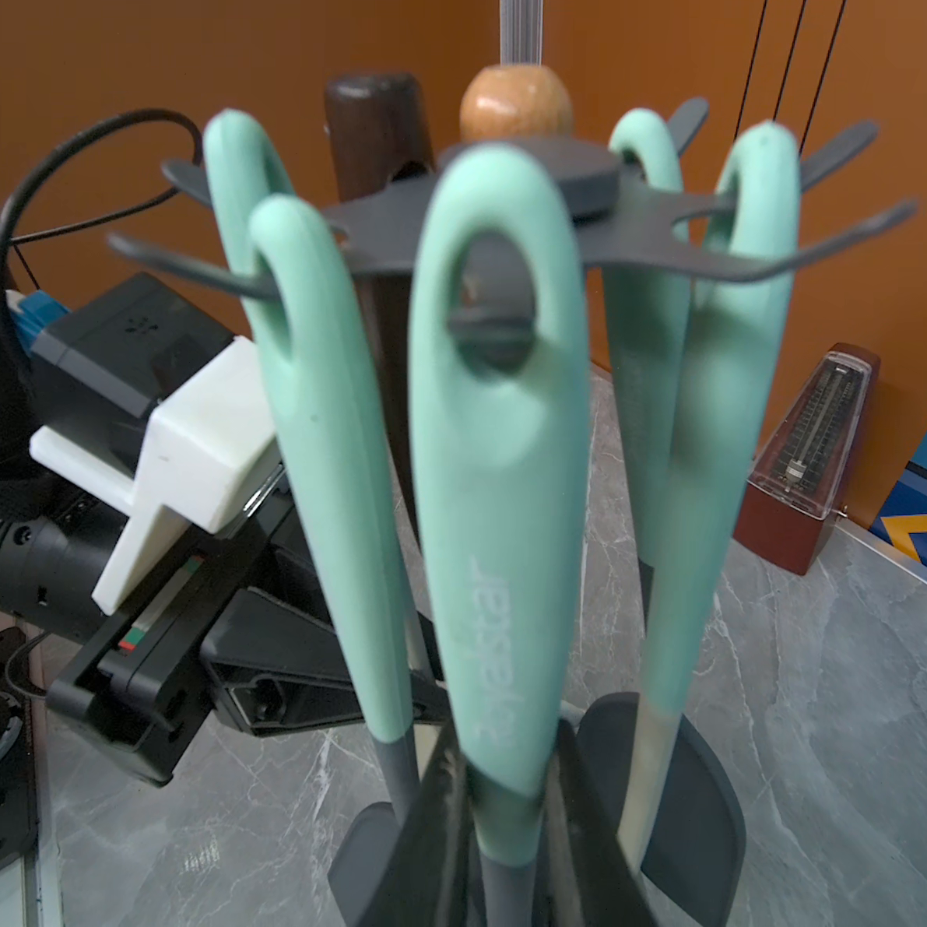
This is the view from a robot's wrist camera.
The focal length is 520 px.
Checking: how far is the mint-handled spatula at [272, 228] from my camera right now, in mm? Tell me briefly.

The mint-handled spatula at [272, 228] lies at roughly 58 millimeters from the camera.

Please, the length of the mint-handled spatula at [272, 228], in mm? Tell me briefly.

The estimate for the length of the mint-handled spatula at [272, 228] is 108 millimeters.

